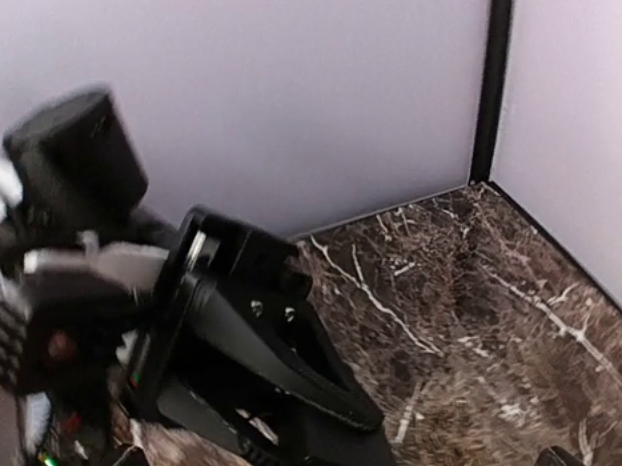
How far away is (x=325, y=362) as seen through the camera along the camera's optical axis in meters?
0.17

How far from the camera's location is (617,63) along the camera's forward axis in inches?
19.05

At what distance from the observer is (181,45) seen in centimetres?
53.5

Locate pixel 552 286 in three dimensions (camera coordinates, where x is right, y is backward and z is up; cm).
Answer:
(35.7, -61.0, -7.9)

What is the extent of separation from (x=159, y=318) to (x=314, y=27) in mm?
524

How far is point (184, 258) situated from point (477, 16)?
2.248 ft

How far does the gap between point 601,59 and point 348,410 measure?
23.83 inches

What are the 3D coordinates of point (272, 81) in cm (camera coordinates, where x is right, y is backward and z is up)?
(-5.5, -61.6, 21.1)

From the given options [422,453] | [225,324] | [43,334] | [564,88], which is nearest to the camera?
[43,334]

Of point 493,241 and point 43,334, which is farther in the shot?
point 493,241

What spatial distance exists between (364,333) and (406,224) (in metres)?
0.23

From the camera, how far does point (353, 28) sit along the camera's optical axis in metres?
0.61

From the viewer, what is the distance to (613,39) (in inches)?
18.73

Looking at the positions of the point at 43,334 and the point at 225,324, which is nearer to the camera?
the point at 43,334

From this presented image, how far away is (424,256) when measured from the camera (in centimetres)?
68.3

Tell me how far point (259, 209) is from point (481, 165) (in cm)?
43.9

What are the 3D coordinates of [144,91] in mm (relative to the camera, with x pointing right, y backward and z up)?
(-219, -553, 185)

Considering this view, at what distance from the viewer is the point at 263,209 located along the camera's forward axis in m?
0.74

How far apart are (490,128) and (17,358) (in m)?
0.83

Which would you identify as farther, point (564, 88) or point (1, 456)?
point (564, 88)

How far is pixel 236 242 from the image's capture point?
0.635 feet

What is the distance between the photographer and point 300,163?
2.346 feet

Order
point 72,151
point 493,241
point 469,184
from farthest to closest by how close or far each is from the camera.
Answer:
point 469,184, point 493,241, point 72,151
